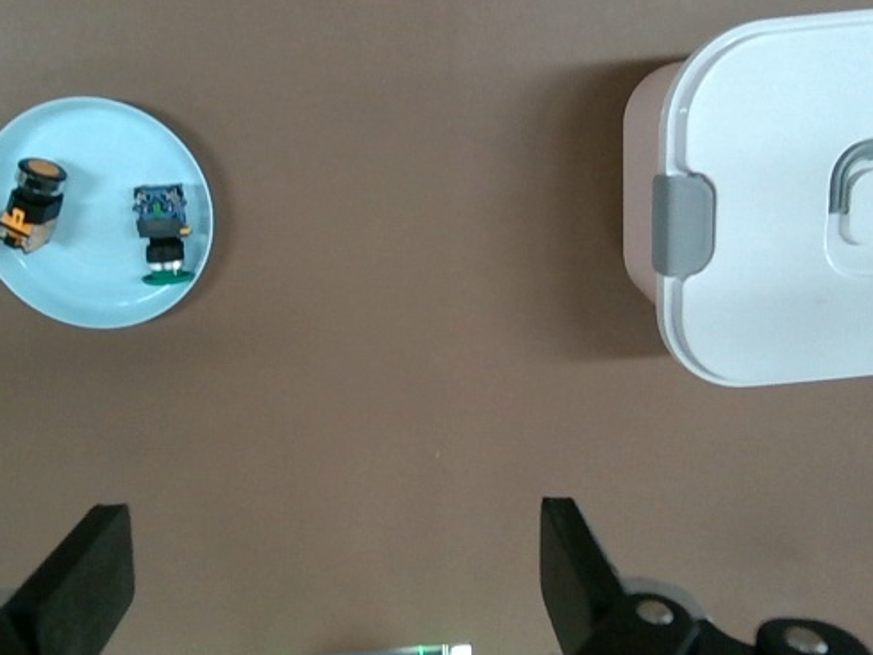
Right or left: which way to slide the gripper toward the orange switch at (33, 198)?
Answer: Looks like left.
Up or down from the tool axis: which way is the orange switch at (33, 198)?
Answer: Move up.
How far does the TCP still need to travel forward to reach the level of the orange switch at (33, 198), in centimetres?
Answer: The orange switch at (33, 198) is 35.9 centimetres ahead.
